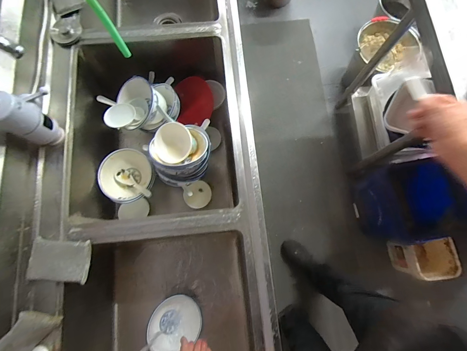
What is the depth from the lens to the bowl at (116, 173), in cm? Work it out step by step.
Edge pixels: (96, 175), (155, 176)
Actual span parallel to the image plane ~ 17.6 cm
Apparent span = sqrt((155 - 96)**2 + (176 - 175)**2) = 59 px
Focal length ~ 240 px
Distance = focal length * actual span / apparent span = 240 * 17.6 / 59 = 71.6 cm
